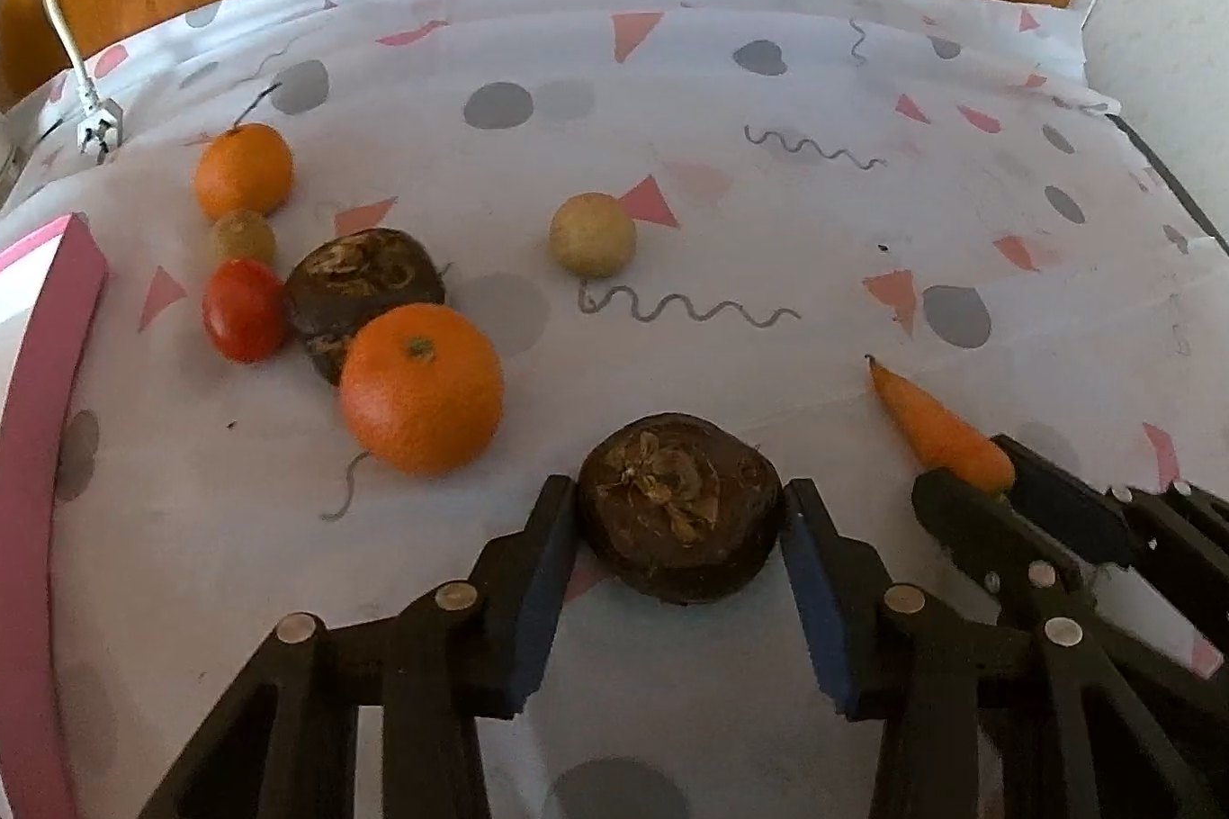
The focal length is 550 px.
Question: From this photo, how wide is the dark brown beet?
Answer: Approximately 0.043 metres

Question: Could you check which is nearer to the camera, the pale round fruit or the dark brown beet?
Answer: The dark brown beet

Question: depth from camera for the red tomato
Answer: Approximately 0.115 metres

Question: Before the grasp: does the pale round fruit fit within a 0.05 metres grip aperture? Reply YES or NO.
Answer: YES

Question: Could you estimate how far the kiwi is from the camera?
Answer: Approximately 0.128 metres

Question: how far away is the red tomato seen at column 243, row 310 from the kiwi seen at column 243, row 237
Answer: Approximately 0.032 metres

